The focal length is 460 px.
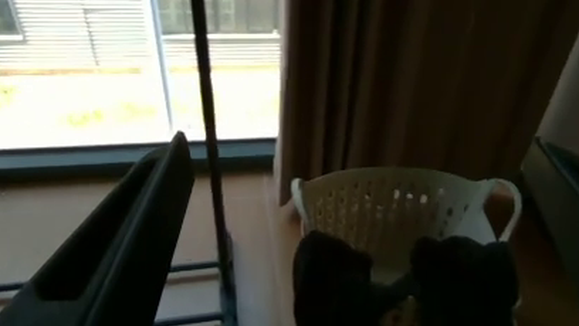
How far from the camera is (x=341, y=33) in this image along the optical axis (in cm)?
111.8

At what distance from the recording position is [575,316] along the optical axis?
46.80 inches

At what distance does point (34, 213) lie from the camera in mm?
1439

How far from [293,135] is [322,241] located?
472 mm

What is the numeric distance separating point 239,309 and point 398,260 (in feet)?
1.42

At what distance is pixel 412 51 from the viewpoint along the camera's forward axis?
1198 millimetres

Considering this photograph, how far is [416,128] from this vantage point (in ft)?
4.58

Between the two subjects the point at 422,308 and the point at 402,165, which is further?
the point at 402,165

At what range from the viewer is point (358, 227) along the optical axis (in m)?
1.16

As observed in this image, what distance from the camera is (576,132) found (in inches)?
45.73

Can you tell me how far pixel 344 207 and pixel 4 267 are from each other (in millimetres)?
920

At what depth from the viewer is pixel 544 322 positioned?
1.17 m

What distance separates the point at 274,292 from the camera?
4.048ft

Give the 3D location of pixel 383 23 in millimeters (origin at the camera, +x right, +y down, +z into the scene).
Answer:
(234, -342, 1119)

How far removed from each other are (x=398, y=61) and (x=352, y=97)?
15.3cm

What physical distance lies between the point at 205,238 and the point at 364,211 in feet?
1.66

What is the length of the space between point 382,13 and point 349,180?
407 mm

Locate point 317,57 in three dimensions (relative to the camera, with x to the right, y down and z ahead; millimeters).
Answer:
(71, -257, 1126)

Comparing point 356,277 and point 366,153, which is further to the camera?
point 366,153

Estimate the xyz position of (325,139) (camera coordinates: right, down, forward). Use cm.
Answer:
(10.6, -6.5, 129.2)
